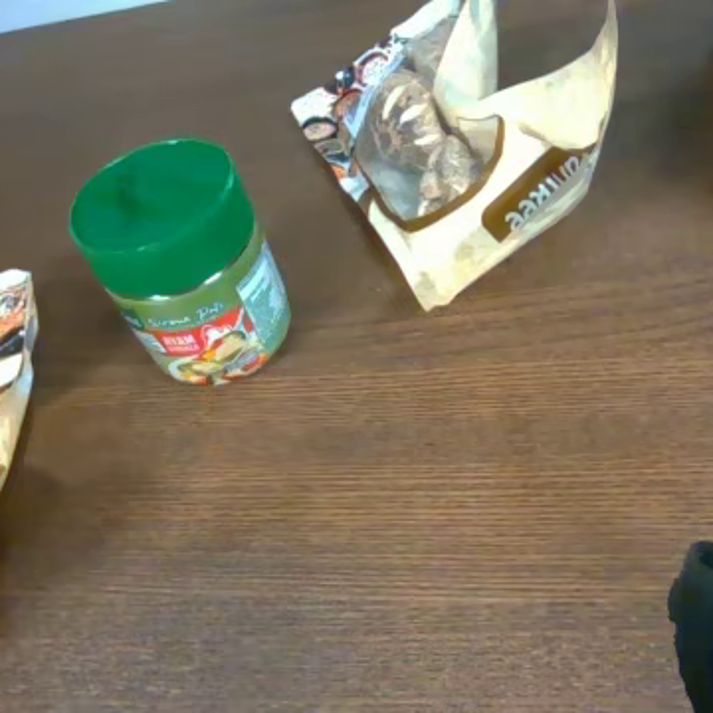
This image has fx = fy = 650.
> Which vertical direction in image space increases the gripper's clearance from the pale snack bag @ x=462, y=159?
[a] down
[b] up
[a] down
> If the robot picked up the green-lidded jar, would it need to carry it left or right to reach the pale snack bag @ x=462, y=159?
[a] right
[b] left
[a] right
